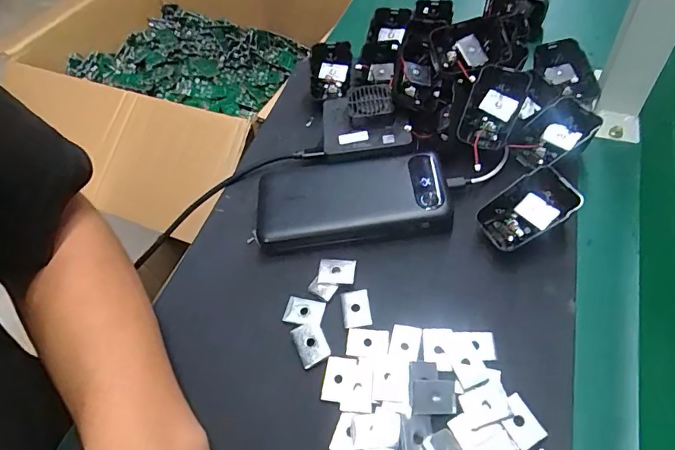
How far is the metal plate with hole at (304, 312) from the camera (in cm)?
33.1
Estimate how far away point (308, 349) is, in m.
0.313
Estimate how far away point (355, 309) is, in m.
0.325
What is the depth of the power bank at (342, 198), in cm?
37.6
